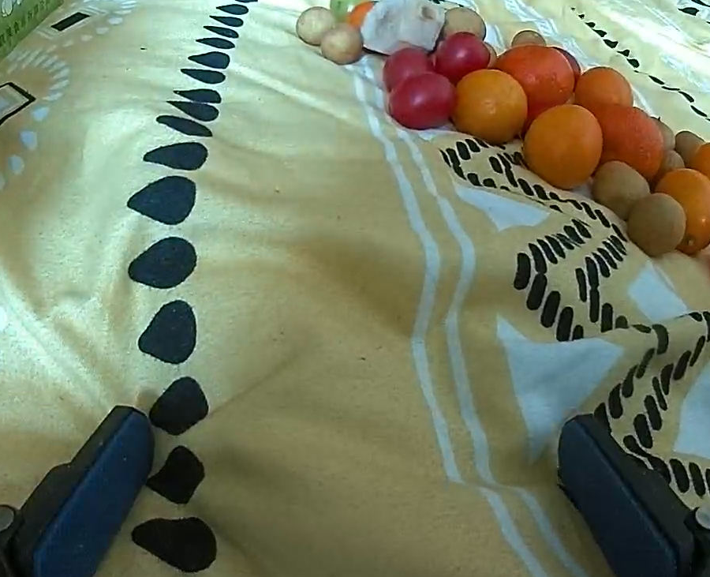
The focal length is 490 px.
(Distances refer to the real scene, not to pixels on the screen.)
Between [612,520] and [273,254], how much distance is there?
9.8cm

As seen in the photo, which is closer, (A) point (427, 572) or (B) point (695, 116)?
(A) point (427, 572)

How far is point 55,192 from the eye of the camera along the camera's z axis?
12.2cm

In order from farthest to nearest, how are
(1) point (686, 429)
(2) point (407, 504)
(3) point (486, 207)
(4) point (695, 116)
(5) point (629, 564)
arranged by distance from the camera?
(4) point (695, 116) → (3) point (486, 207) → (1) point (686, 429) → (2) point (407, 504) → (5) point (629, 564)

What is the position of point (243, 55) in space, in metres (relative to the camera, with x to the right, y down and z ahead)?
(-0.051, -0.107, 0.201)

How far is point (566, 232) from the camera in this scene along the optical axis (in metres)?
0.15

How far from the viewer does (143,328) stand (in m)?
0.10

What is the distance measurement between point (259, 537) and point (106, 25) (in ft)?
0.79

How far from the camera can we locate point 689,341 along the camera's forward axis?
0.12m

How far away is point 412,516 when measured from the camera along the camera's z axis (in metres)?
0.09

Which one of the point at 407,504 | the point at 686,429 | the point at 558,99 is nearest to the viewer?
the point at 407,504

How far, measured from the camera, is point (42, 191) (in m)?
0.12

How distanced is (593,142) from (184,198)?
0.16 m

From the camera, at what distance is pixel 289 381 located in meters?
0.10

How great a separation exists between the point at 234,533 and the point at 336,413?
3.3 cm

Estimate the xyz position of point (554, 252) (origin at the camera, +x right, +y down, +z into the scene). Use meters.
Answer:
(0.058, -0.010, 0.133)

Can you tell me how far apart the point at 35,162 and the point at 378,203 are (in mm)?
112

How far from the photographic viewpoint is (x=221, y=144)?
140 millimetres

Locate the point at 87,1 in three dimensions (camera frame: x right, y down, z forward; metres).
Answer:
(-0.163, -0.173, 0.225)

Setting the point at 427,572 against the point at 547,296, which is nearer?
the point at 427,572

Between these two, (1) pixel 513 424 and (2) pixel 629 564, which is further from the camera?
(1) pixel 513 424

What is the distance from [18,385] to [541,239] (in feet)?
0.48

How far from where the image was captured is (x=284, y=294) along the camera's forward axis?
4.49 inches
